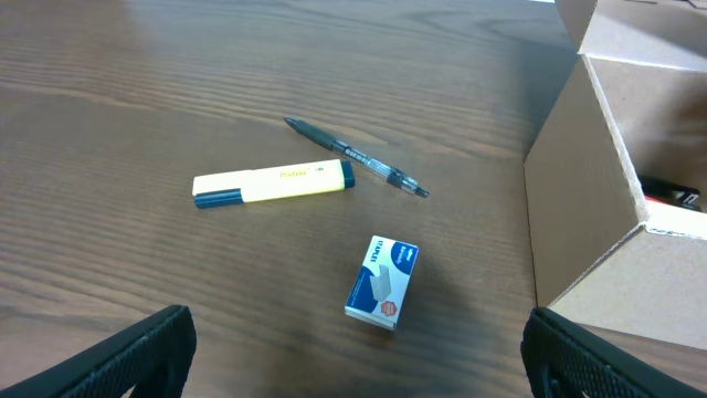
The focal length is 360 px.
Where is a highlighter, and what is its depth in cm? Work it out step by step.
Pixel: (241, 187)
Opposite edges: (192, 193), (352, 173)
Size in the image = sqrt((352 - 192)**2 + (193 - 173)**2) = 161 px
Physical size ~ 11.6 cm
Depth = focal length * physical size / size in the image = 360 * 11.6 / 161 = 25.9 cm
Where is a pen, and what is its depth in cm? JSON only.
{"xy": [396, 177], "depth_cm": 27.9}
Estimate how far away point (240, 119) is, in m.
0.326
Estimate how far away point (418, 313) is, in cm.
21.8
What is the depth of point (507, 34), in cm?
44.0
